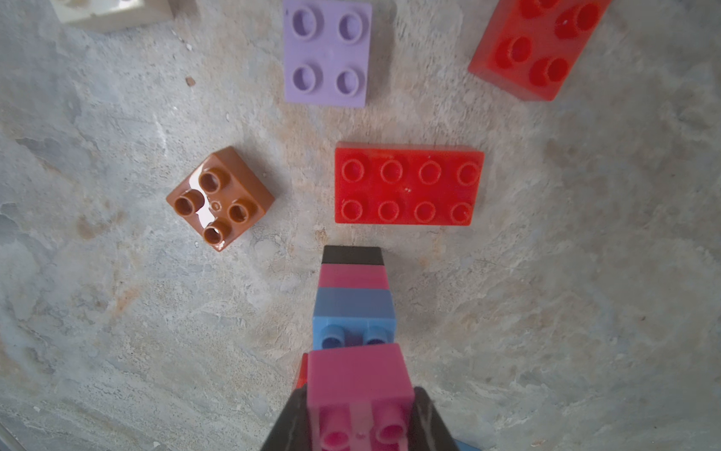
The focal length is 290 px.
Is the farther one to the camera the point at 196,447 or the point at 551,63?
the point at 196,447

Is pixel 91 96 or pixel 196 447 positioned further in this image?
pixel 196 447

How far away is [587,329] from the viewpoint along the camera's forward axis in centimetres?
18.9

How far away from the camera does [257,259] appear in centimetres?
16.1

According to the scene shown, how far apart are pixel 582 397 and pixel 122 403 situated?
1.100ft

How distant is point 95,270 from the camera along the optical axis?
159 millimetres

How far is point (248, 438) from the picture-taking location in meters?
0.21

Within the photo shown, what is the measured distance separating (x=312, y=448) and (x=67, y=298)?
179 mm

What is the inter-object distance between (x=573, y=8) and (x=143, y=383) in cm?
29.7

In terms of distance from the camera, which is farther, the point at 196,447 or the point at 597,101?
the point at 196,447

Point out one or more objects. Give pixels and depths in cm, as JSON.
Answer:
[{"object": "pink brick", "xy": [356, 378], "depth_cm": 8.6}]

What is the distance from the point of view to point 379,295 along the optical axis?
12.1 centimetres

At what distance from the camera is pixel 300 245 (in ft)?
0.52

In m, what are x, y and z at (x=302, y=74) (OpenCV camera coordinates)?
(-0.023, -0.054, 0.112)

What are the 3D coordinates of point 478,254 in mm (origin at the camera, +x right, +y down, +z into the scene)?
(67, 16, 166)

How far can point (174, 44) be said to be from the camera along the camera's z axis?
123mm

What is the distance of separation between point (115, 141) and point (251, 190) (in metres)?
0.07

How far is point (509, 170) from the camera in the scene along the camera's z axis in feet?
0.49
